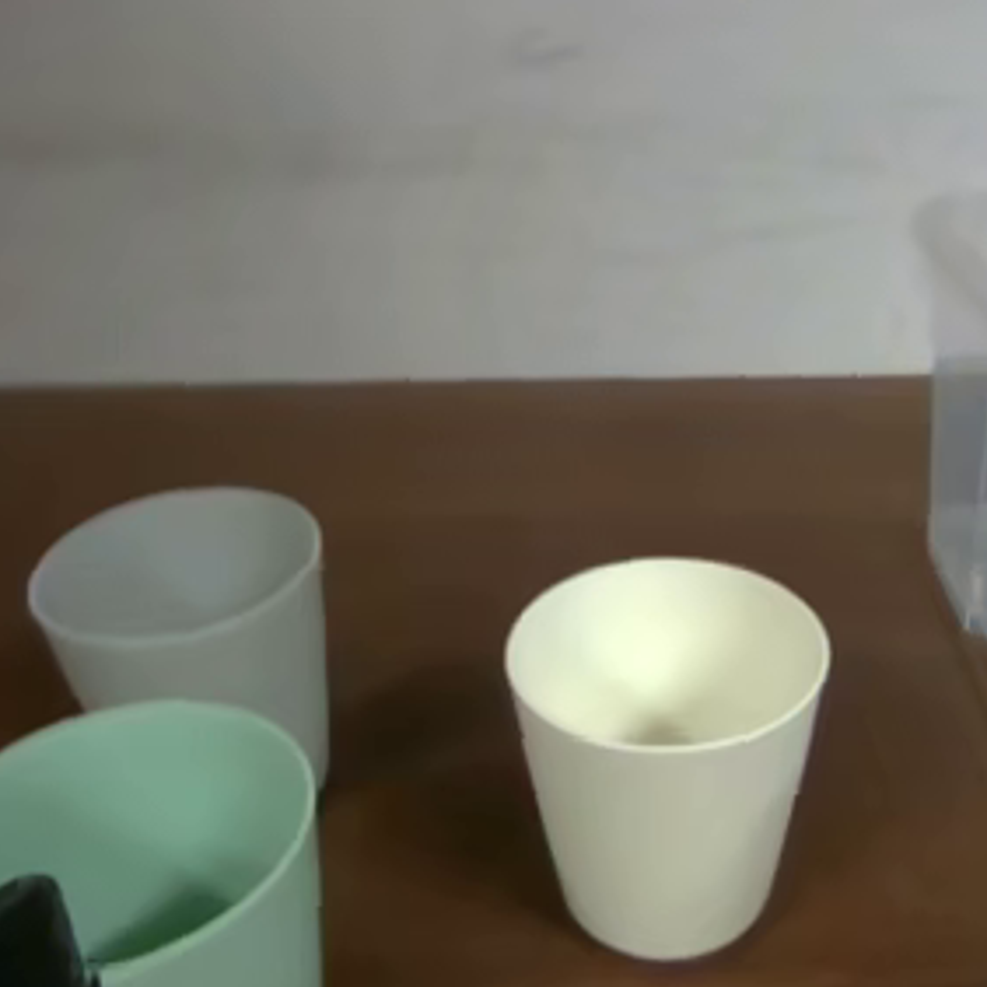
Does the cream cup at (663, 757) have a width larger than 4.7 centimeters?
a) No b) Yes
b
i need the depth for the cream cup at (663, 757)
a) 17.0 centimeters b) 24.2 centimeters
b
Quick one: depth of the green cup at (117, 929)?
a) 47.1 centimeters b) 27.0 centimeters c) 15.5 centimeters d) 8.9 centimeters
b
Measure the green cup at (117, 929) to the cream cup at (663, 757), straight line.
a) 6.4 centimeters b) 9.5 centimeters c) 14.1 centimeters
c
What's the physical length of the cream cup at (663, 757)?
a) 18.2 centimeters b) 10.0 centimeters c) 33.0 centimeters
b
